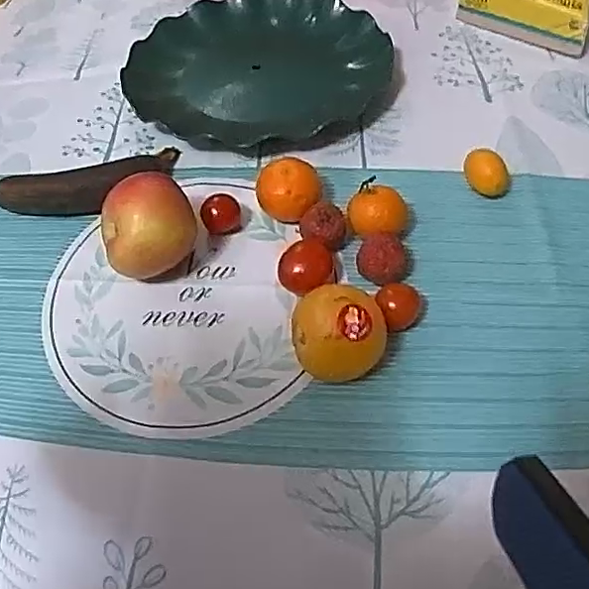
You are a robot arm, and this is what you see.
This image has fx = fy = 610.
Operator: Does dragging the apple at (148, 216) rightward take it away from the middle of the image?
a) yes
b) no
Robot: b)
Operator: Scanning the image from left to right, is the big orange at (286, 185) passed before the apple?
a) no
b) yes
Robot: a)
